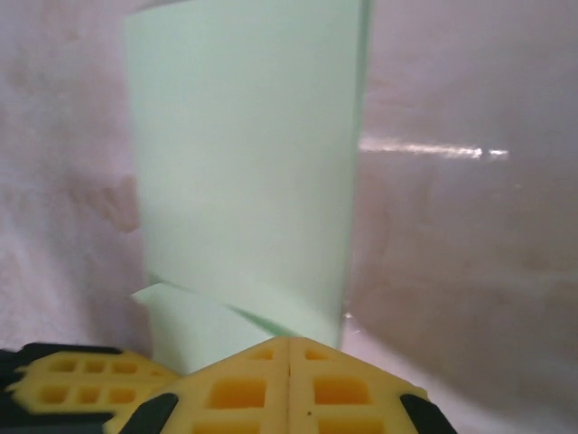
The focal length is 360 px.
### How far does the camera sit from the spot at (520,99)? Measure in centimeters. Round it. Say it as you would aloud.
Seven centimetres

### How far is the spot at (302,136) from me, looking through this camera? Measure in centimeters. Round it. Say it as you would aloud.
Ten centimetres

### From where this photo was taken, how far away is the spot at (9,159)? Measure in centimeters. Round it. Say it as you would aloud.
Twenty-two centimetres

